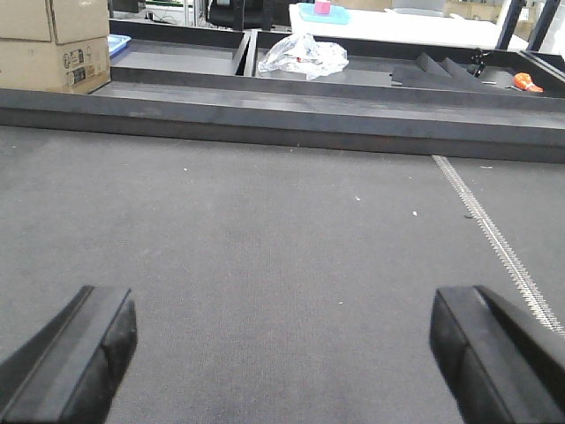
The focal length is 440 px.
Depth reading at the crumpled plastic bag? Approximately 1.64 m
